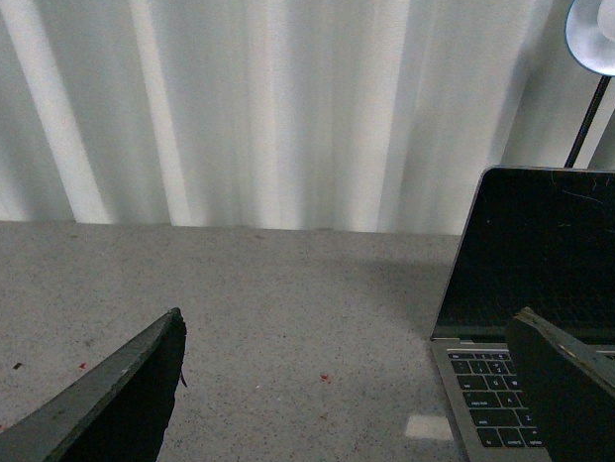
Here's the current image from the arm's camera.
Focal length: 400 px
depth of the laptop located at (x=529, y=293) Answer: 38.9 cm.
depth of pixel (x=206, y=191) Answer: 61.6 cm.
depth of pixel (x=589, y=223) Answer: 34.0 cm.
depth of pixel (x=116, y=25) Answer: 50.9 cm.
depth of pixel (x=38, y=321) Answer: 43.8 cm.
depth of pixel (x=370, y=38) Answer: 49.4 cm.
